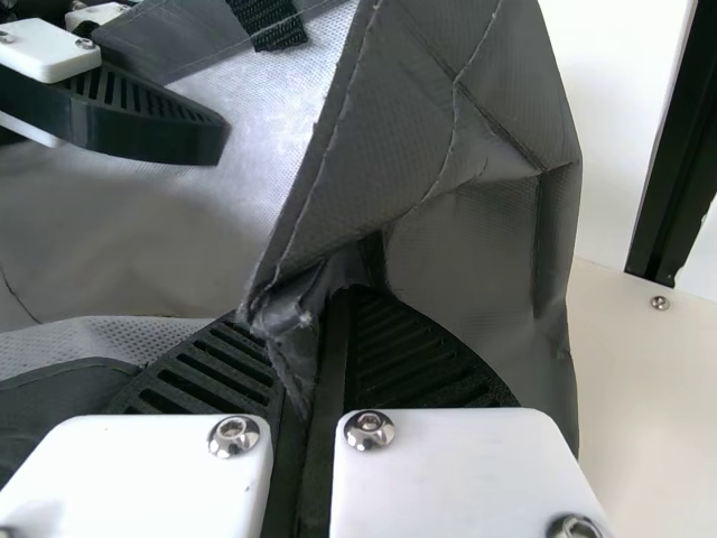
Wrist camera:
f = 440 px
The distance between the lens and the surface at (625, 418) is 13.1 inches.
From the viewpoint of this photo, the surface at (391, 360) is 3.5 inches away.
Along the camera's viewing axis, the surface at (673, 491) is 11.7 inches out.
